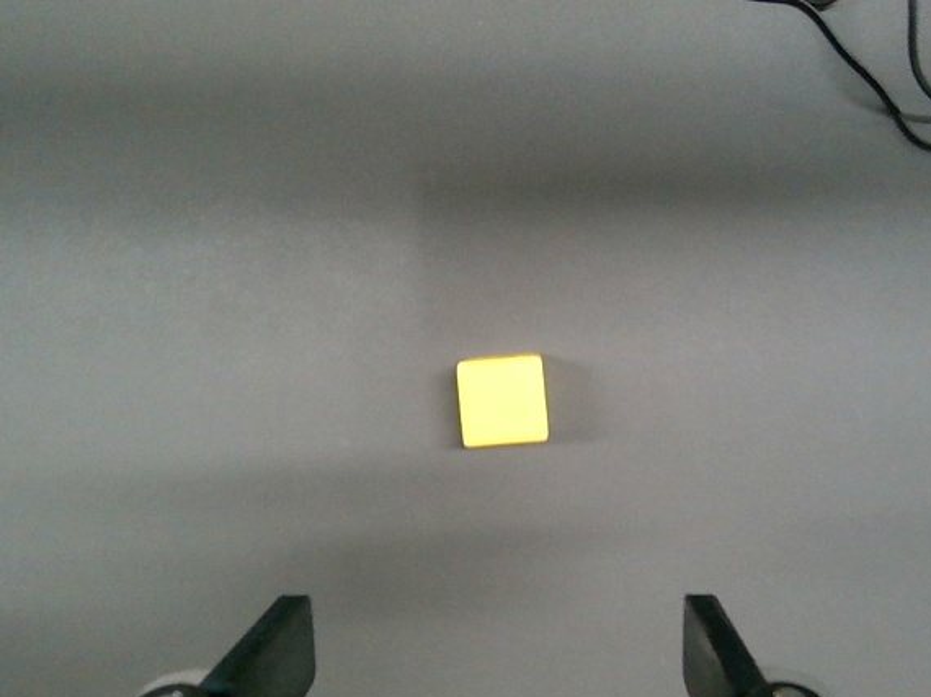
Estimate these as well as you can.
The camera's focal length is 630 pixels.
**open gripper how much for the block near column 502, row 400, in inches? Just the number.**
2.0

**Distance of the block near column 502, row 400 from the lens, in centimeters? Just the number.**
37.1

